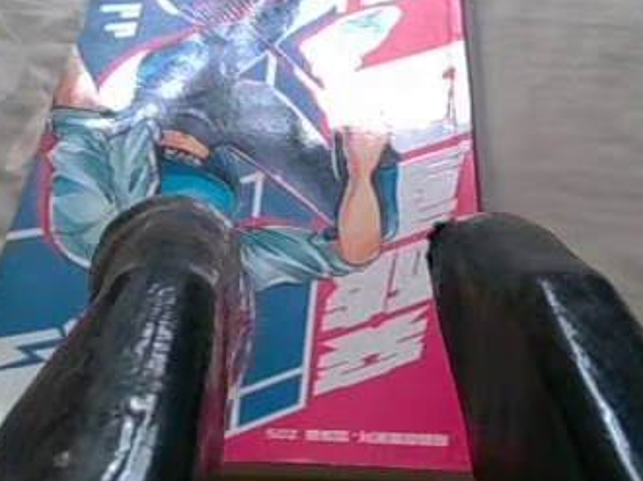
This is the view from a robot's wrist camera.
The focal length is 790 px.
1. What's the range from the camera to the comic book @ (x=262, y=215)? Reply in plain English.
The comic book @ (x=262, y=215) has a depth from the camera of 244 millimeters.
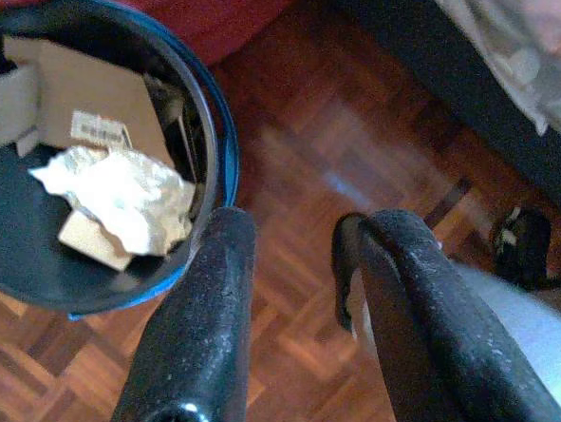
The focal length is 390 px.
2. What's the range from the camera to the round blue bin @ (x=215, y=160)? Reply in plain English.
The round blue bin @ (x=215, y=160) has a depth from the camera of 369 millimeters.
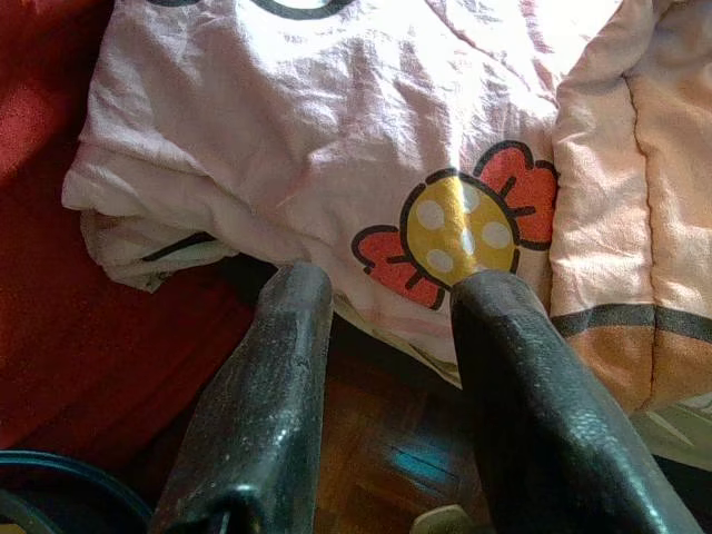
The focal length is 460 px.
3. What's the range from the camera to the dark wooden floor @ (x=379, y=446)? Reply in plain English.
The dark wooden floor @ (x=379, y=446) has a depth from the camera of 588 millimeters.
